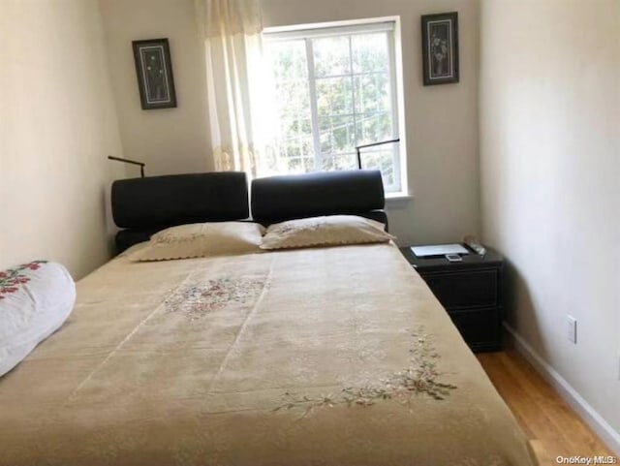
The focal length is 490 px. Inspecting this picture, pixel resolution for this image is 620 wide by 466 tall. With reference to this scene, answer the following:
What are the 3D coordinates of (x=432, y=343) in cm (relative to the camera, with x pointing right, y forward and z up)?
(34, 138, -31)

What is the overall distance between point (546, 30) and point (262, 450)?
2.08m

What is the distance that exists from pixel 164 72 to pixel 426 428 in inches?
110

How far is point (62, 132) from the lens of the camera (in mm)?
2676

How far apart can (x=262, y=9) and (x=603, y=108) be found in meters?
2.07

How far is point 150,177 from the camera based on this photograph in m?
3.09

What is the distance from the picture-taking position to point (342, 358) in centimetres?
133

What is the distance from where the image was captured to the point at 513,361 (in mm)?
2680

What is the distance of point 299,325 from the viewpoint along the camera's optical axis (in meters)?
1.60

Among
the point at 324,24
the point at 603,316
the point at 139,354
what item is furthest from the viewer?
the point at 324,24

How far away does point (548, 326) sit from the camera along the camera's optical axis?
2.38 m

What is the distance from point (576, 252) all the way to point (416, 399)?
4.28 ft

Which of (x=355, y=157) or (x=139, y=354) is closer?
(x=139, y=354)

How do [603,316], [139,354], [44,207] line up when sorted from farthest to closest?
[44,207] > [603,316] > [139,354]

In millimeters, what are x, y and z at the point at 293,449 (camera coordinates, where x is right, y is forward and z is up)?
(-35, 1021, -447)

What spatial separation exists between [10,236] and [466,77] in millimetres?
2666

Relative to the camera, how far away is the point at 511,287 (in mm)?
2850

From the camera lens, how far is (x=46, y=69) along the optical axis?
257 centimetres

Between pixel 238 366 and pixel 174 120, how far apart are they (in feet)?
7.52

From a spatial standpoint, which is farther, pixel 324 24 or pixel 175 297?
pixel 324 24

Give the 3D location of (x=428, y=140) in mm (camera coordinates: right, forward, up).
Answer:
(758, 3148, 588)

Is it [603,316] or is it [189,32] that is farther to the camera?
[189,32]

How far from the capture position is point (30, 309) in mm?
1600
